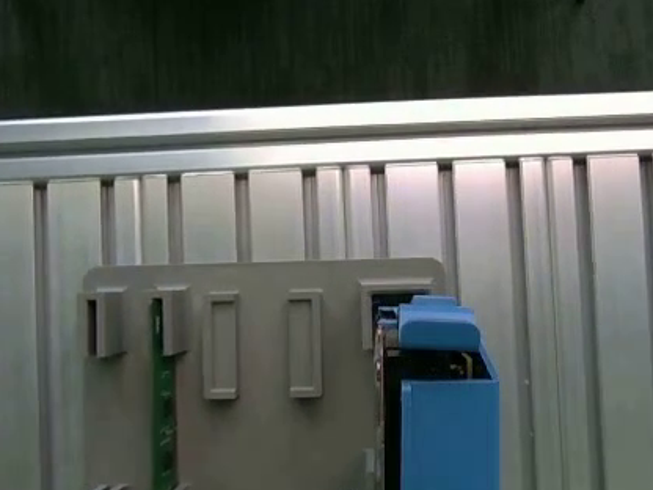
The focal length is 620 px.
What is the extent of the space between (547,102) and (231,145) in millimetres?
187

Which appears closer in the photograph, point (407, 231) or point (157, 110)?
point (407, 231)

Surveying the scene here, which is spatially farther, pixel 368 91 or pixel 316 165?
pixel 368 91

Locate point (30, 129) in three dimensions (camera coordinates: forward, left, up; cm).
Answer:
(37.8, 17.1, 6.7)

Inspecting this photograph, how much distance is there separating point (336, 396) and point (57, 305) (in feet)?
0.558

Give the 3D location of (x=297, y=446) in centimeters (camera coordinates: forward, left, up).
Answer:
(34.8, 1.6, -11.3)

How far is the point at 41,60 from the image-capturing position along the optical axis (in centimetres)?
124.7

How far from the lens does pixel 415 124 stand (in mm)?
360

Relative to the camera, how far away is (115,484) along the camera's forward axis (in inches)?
14.07

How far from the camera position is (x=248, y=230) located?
1.205ft

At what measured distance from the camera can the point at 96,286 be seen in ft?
1.190

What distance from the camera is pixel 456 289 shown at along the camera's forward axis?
356 millimetres

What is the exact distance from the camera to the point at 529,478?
1.133 ft

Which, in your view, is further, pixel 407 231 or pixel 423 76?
pixel 423 76

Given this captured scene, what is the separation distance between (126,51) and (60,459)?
3.360 feet

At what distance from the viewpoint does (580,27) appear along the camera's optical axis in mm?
1175

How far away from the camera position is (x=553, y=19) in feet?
3.868

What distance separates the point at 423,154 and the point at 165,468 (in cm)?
22.5

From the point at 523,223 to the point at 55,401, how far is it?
0.289 meters

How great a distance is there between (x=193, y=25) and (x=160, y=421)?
1.042 meters

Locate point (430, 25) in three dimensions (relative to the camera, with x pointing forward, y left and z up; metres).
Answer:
(1.194, -0.203, 0.424)
